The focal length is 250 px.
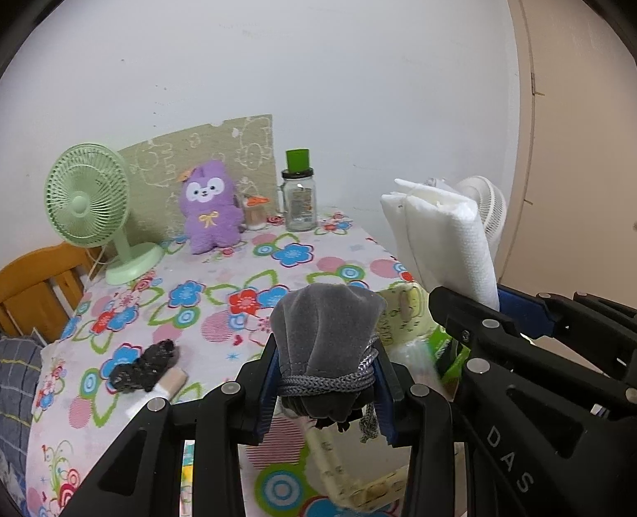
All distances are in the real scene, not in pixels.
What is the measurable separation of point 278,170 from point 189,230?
278 mm

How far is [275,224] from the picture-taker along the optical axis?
2.091ft

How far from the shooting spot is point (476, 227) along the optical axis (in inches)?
3.12

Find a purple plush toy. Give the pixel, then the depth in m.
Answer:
(211, 208), 0.516 m

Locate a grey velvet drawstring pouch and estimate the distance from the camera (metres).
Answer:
[326,338], 0.082 metres

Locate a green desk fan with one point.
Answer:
(89, 206)

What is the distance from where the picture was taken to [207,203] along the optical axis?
51.5cm

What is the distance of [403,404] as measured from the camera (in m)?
0.068

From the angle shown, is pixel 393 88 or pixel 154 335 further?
pixel 393 88

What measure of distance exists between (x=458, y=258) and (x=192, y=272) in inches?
19.11

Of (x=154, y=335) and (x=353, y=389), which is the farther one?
(x=154, y=335)

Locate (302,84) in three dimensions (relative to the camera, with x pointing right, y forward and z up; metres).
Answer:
(-0.042, 0.546, 0.453)

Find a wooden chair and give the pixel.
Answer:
[31,292]

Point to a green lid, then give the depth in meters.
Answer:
(298, 160), 0.516 meters

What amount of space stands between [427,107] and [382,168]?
0.904 feet

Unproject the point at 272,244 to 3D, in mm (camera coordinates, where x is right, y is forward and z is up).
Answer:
(-98, 542, 30)

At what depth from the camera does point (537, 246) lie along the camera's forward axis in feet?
2.631

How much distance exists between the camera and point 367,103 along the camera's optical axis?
0.618 meters

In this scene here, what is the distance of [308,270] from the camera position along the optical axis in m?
0.448

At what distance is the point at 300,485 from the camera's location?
0.507ft

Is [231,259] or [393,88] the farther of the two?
[393,88]

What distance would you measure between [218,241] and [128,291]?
23.3 cm
